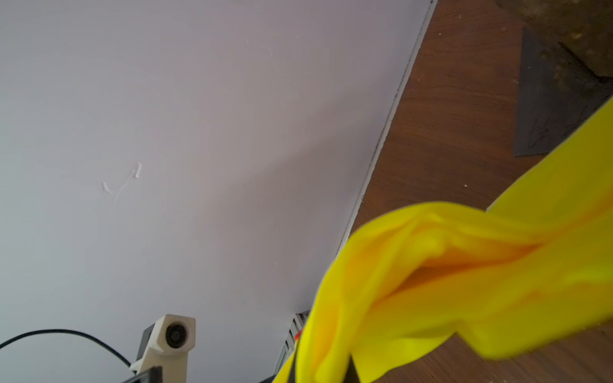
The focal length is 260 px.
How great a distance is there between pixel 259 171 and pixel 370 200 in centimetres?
18.8

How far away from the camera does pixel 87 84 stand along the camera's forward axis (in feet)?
1.007

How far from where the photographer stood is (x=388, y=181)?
41.2 centimetres

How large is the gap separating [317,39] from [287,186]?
211mm

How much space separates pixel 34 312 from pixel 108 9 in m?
0.399

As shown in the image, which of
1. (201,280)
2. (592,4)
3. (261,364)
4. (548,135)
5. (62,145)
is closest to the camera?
(592,4)

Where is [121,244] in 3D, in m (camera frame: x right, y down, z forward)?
(-0.272, 0.074, 0.385)

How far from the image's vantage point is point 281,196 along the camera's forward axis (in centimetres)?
45.2

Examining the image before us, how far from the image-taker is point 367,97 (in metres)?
0.442

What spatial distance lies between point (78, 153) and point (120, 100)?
8.2 cm

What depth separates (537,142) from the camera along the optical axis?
0.248 metres

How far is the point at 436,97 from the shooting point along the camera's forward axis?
0.361 m

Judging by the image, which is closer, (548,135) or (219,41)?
(548,135)

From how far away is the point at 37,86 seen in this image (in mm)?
292

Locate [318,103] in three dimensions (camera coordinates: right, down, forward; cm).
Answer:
(1.9, -12.8, 41.7)

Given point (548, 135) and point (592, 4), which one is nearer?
point (592, 4)

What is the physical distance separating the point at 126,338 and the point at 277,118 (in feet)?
1.410

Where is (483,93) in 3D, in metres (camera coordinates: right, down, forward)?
(0.204, -0.105, 0.307)

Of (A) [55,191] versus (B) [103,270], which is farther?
(B) [103,270]

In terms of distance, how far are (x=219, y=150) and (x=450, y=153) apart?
312 millimetres

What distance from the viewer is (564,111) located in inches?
9.25

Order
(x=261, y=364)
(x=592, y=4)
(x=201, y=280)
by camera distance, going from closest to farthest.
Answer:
(x=592, y=4), (x=201, y=280), (x=261, y=364)

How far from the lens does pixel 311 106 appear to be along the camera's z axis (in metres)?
0.416
